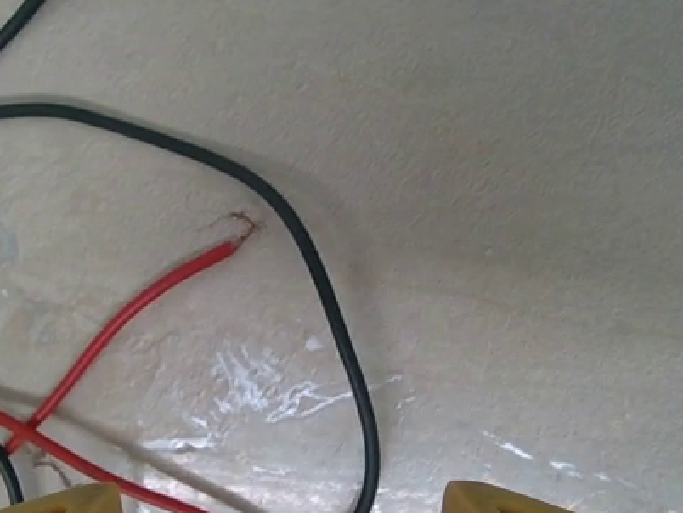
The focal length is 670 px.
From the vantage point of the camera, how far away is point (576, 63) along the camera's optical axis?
5.24 inches

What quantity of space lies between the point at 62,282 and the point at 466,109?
0.334ft

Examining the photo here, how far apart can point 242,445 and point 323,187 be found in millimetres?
64

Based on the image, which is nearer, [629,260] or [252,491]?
[629,260]

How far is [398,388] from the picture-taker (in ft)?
0.484

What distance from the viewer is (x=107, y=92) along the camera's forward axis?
0.491 feet

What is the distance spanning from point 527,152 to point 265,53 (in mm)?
58

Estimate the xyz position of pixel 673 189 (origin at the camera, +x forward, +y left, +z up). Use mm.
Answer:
(133, -63, 13)

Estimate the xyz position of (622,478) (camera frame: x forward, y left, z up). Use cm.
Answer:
(14.2, -5.8, -4.6)

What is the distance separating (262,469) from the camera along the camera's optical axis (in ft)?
0.511

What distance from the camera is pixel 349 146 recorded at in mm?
142

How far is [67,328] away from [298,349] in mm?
59

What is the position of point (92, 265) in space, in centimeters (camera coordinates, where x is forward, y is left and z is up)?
(15.6, 6.0, -0.2)

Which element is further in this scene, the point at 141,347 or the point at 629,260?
the point at 141,347

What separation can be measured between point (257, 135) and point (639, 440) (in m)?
0.102

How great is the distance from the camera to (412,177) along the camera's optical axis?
0.463 feet

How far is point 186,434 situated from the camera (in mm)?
158

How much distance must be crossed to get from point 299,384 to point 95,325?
5.2 centimetres

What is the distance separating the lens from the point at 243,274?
150mm

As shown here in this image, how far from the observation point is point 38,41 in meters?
0.151
